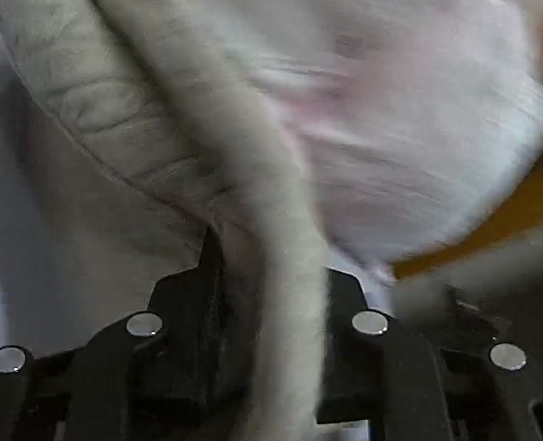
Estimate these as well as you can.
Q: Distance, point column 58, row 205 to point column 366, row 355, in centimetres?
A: 15.7 centimetres
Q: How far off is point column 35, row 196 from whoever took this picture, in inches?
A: 6.9 inches
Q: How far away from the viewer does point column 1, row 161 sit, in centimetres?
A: 16.1 centimetres
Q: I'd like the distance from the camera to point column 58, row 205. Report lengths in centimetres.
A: 18.6 centimetres
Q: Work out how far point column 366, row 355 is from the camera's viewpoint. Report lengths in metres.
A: 0.080 metres
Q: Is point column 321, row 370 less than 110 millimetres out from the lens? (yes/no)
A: yes
